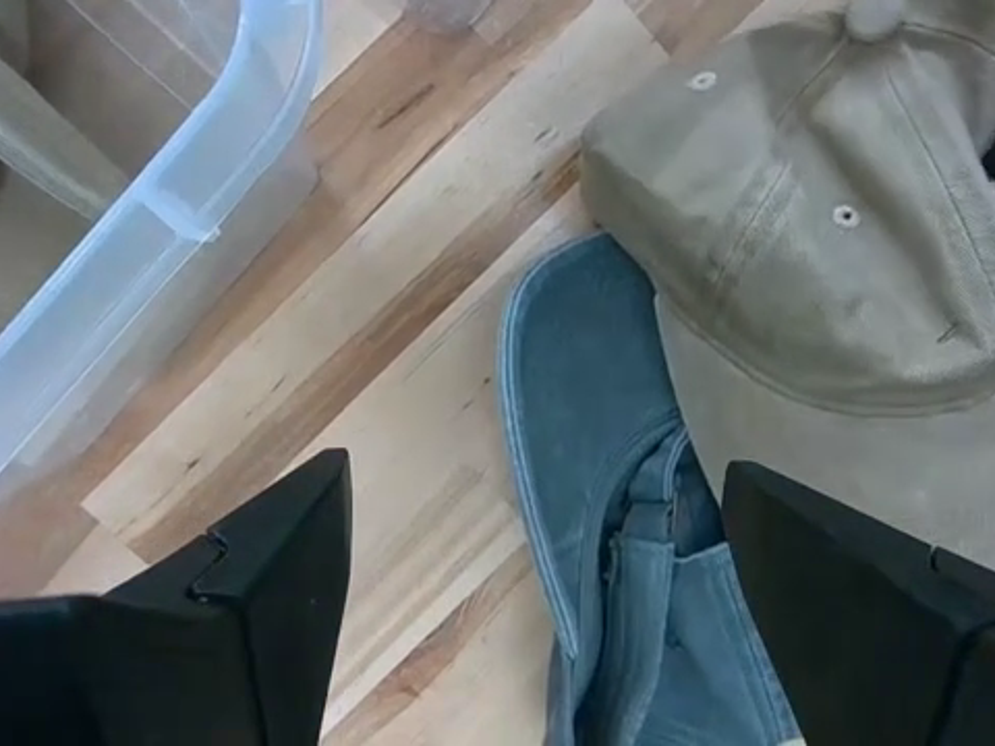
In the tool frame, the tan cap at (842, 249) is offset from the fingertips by 0.080m to the right, 0.026m up and 0.090m forward.
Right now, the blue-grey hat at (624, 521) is 0.155m from the gripper tips.
